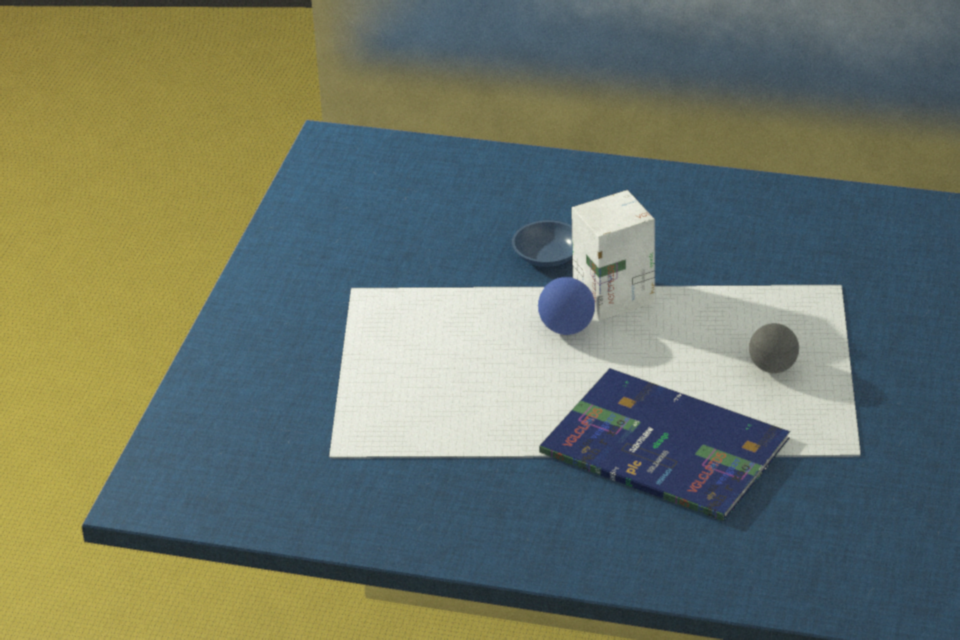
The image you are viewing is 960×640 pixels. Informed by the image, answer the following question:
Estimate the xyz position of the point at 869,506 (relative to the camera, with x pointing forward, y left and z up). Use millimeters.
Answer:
(2807, -414, -198)

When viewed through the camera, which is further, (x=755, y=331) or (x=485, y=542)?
(x=755, y=331)

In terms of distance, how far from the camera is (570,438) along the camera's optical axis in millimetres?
2894

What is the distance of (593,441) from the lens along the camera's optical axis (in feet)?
9.476

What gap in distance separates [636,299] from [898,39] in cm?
49.2

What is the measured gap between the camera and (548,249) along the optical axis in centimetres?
318.8

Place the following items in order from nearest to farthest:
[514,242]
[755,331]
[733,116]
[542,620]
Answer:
[755,331] < [514,242] < [733,116] < [542,620]

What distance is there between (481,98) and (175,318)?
1360 millimetres

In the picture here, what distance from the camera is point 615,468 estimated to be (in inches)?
112.26

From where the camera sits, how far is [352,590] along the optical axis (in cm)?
410.6

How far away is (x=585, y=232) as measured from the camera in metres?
3.031

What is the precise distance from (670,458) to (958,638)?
387 millimetres

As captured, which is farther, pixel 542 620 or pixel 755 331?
pixel 542 620

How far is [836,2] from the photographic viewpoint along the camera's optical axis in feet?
10.627

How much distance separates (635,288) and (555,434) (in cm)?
25.4

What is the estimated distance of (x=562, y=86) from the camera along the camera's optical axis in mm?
3417

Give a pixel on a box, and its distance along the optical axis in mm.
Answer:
(614, 253), 3024 mm

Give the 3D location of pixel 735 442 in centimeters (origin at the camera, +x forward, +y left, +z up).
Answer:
(287.8, -27.9, -13.4)
